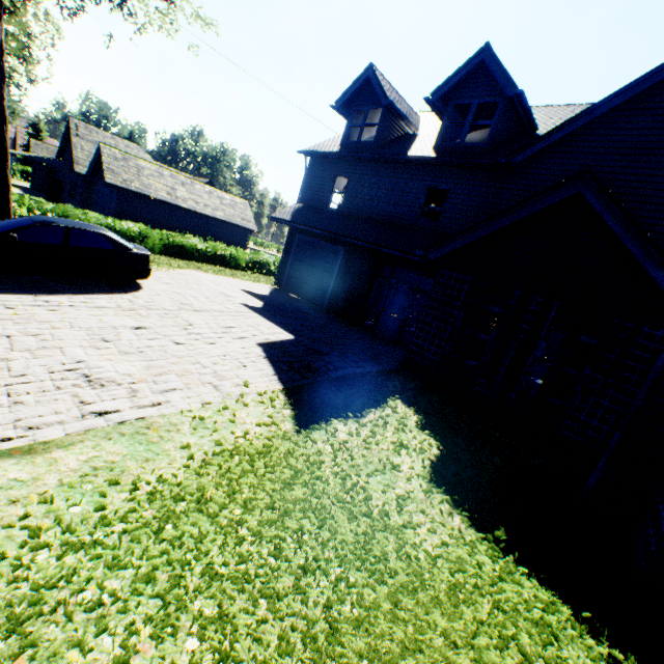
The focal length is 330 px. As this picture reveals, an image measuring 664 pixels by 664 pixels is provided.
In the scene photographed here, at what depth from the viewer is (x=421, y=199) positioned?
41.1 ft

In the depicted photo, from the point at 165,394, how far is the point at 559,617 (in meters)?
5.77

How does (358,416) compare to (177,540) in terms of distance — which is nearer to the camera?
(177,540)

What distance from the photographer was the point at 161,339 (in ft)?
24.0

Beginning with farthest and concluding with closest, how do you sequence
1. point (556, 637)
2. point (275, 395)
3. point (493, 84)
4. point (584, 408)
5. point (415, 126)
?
point (415, 126)
point (493, 84)
point (584, 408)
point (275, 395)
point (556, 637)

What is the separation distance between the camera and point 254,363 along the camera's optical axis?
7.33m

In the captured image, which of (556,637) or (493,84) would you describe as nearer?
(556,637)

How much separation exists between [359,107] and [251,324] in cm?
1180

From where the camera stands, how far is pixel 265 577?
315 cm

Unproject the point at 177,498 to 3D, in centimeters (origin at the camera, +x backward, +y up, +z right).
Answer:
(-379, -190, -176)

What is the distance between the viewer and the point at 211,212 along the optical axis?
2614cm

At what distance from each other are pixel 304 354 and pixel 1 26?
16.3 m

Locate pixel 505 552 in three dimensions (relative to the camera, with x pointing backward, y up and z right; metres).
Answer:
(-4.15, -2.75, 2.17)

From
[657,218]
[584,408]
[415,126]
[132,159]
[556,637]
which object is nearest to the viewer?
[556,637]

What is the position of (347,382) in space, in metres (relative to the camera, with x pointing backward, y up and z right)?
(-7.54, -1.14, 0.34)

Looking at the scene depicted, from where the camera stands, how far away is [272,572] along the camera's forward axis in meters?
3.25

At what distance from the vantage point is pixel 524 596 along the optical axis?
3643mm

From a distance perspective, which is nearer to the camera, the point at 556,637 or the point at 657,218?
the point at 556,637

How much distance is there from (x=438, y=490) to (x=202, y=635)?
3.54m

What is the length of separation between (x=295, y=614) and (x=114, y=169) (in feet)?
87.4

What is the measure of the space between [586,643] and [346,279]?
42.4ft

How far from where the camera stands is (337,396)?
6859 millimetres

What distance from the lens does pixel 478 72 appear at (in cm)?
1155
